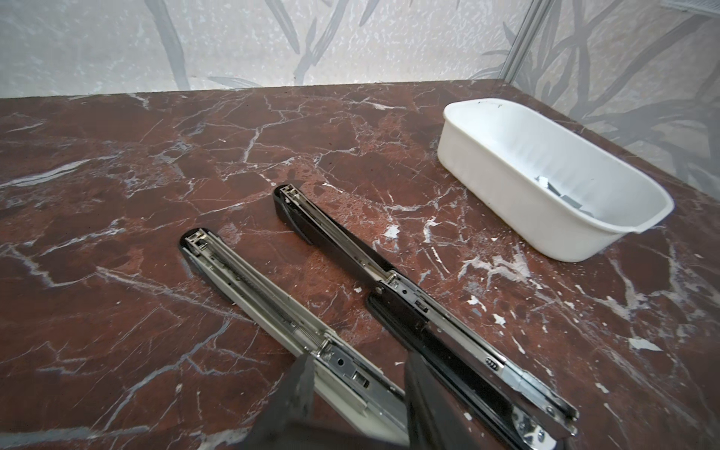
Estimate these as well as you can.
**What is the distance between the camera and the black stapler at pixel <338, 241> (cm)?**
About 22.2 cm

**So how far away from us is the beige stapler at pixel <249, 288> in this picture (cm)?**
About 18.5 cm

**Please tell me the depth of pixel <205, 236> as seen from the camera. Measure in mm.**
About 205 mm

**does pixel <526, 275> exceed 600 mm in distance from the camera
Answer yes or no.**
No

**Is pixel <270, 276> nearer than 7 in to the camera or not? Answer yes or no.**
No

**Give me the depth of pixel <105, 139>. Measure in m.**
About 0.313 m

